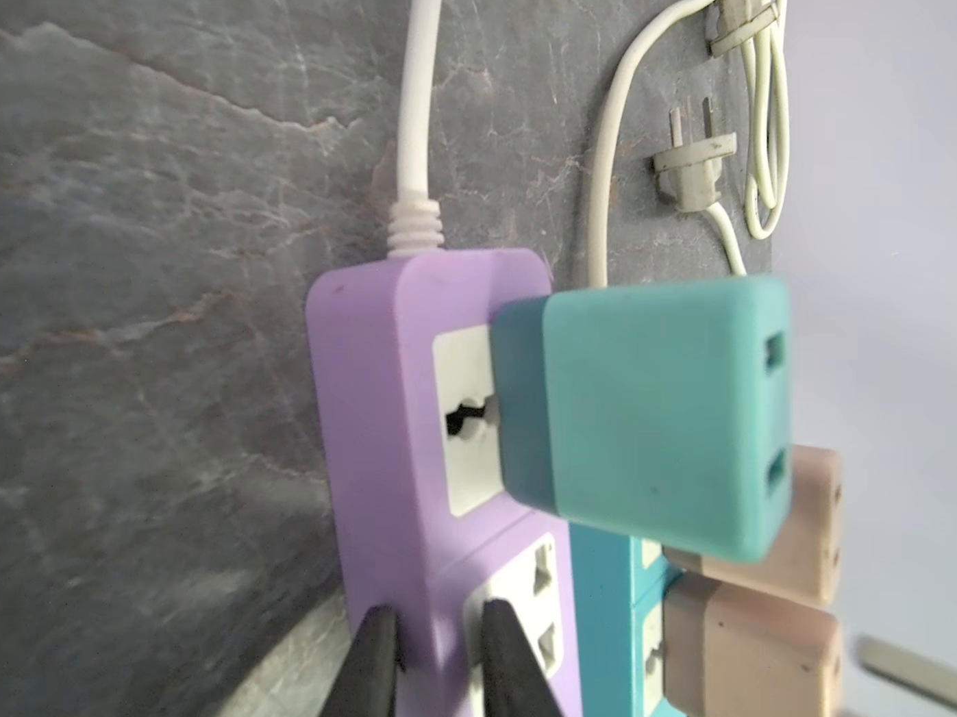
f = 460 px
**If the arm must approach the purple power strip from the side without crossing over the tan adapter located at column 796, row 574 in the image, should it come from the right or left?
[1] left [2] right**
[1]

**If the tan adapter is ranked as more distant from the camera than the purple power strip, is that ranking wrong or correct?
[1] wrong [2] correct**
[2]

**If the teal plug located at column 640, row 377 were turned to face toward the purple power strip, which way would it face in the image, left or right?
[1] left [2] right**
[1]

**Is the gripper's right side, from the camera's view, the side facing the tan adapter?
[1] no [2] yes**
[2]

**A robot ignoring depth compares the image sizes of the teal plug and the tan adapter. Would it overestimate or underestimate the true size of the teal plug relative to the tan adapter?
[1] overestimate [2] underestimate**
[1]

**If the teal plug were slid sideways to the farther side edge of the photo, which edge would it reach, left or right?
[1] left [2] right**
[1]

